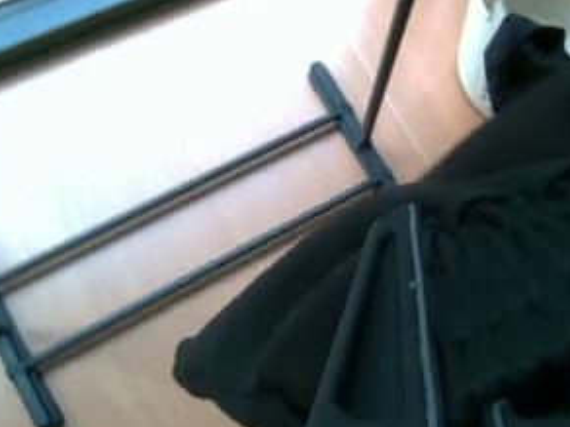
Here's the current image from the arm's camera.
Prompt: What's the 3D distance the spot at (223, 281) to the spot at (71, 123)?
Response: Approx. 44 centimeters.

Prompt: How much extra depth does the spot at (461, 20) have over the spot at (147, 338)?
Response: Approx. 26 centimeters.

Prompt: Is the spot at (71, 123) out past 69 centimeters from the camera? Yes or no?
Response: Yes.

